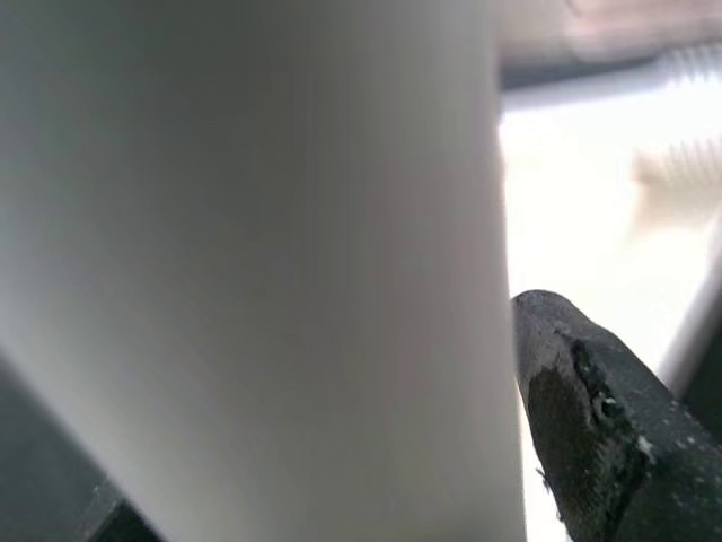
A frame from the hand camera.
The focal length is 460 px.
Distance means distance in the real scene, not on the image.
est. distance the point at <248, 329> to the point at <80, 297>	2.8 cm.
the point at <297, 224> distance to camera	6.4 cm.
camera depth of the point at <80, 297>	7.5 cm.
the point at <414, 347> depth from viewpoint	5.8 cm.
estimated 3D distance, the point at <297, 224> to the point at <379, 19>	3.2 cm.
